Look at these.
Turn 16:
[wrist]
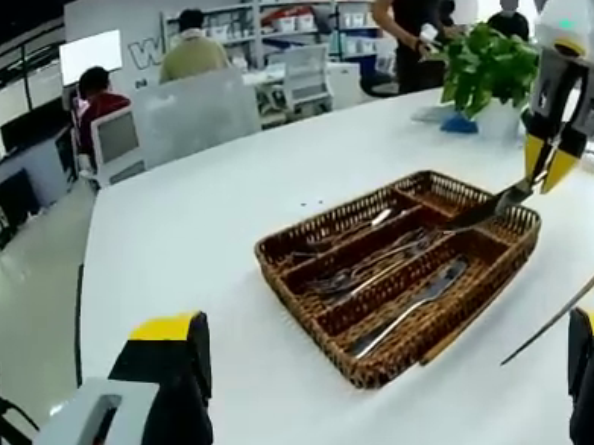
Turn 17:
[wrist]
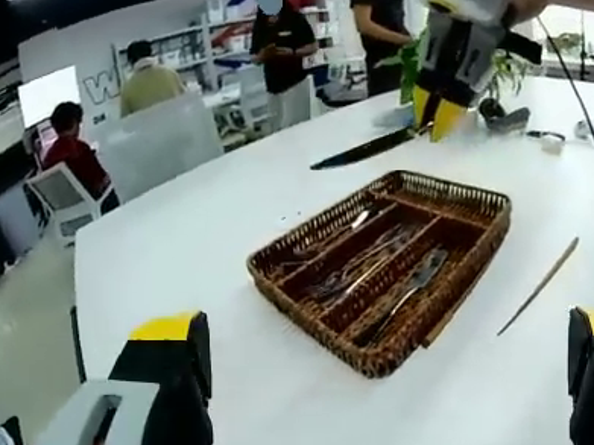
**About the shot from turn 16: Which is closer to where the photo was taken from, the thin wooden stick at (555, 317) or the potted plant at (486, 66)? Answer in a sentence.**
Measured from the camera, the closer of the thin wooden stick at (555, 317) and the potted plant at (486, 66) is the thin wooden stick.

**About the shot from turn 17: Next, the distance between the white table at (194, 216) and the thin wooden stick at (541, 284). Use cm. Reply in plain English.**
Straight-line distance, the white table at (194, 216) to the thin wooden stick at (541, 284): 72.2 centimetres.

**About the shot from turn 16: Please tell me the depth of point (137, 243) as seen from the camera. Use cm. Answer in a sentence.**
Seen from the camera, point (137, 243) lies at a depth of 62.2 centimetres.

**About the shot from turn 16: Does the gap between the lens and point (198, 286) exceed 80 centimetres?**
no

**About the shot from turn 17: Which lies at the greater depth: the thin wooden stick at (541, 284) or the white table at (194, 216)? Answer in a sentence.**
Of the thin wooden stick at (541, 284) and the white table at (194, 216), the camera is farther from the white table.

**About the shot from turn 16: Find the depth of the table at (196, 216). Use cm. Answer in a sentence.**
The table at (196, 216) has a depth from the camera of 67.5 centimetres.

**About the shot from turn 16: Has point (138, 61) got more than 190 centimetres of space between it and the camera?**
yes

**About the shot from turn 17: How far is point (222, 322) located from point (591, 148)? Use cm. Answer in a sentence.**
The distance separating point (222, 322) and point (591, 148) is roughly 93.0 centimetres.

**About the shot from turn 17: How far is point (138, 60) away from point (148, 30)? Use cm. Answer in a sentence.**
The 3D distance between point (138, 60) and point (148, 30) comes to 311.1 centimetres.

